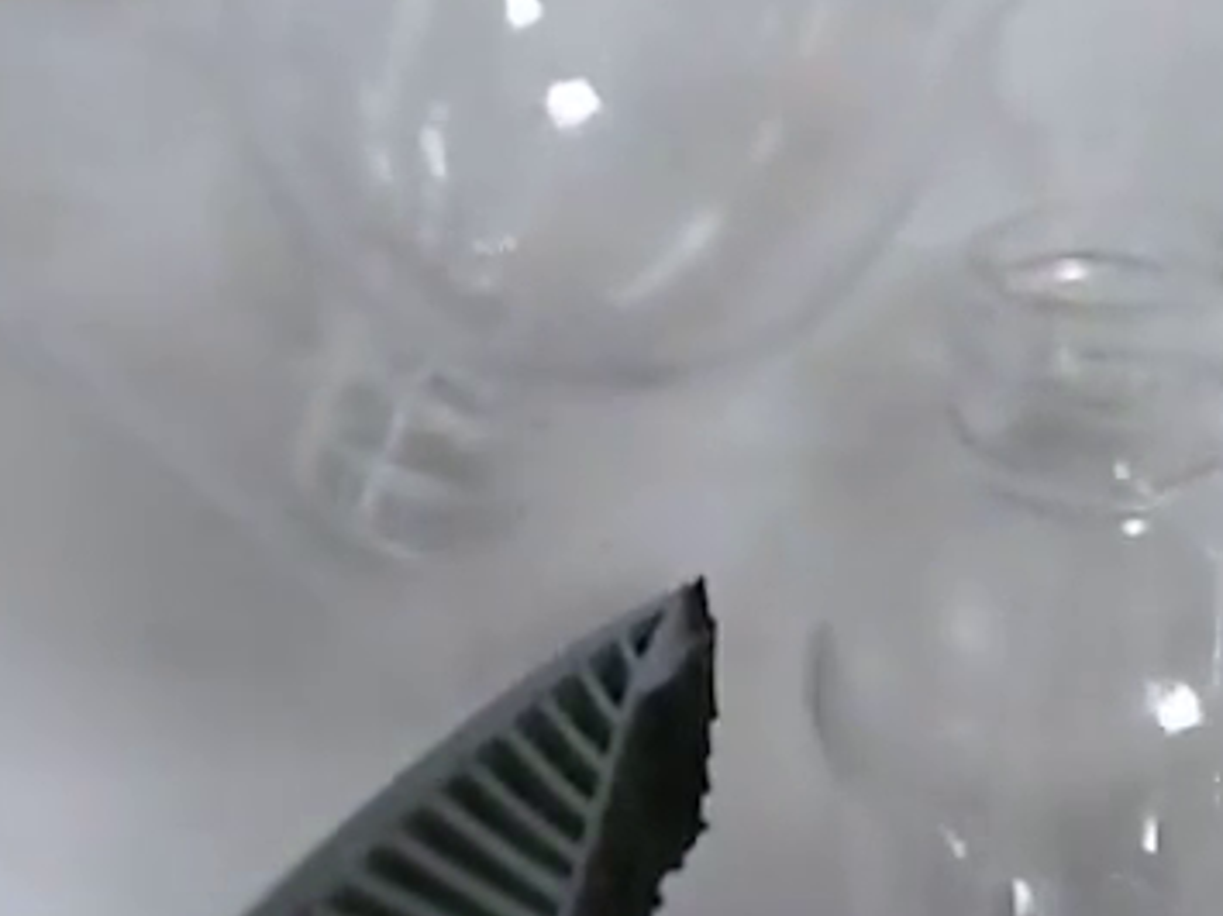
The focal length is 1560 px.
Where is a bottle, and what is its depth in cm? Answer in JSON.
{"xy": [1014, 638], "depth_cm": 12.7}
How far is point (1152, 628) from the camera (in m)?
0.126
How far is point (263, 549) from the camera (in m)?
0.126
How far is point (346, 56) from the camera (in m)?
0.105
